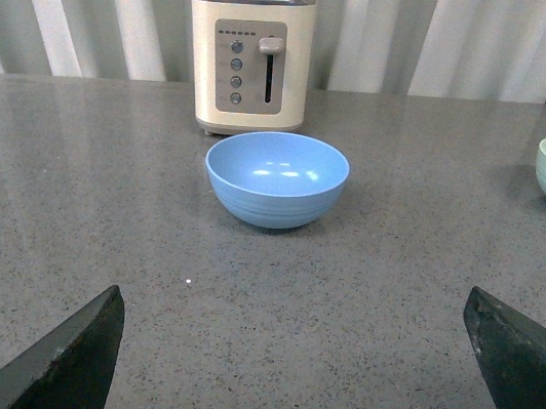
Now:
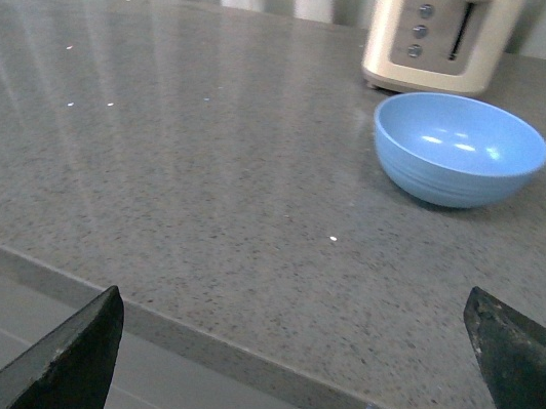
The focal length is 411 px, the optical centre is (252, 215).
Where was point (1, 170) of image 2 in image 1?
out of view
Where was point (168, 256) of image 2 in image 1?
[16, 342]
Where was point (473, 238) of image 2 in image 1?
[311, 251]
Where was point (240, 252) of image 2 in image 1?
hidden
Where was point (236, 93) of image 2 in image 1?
[76, 160]
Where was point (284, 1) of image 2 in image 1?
[115, 65]
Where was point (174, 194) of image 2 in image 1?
[17, 274]
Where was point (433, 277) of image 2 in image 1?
[282, 293]
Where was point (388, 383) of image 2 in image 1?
[255, 403]
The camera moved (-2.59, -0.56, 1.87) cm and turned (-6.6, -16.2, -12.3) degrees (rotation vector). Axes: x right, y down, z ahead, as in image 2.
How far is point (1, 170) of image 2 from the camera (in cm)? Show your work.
Same point in image 1: out of view, so can't triangulate
Depth ~ 37.1 cm
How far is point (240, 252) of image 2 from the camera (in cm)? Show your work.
Same point in image 1: hidden, so can't triangulate
Depth ~ 30.2 cm
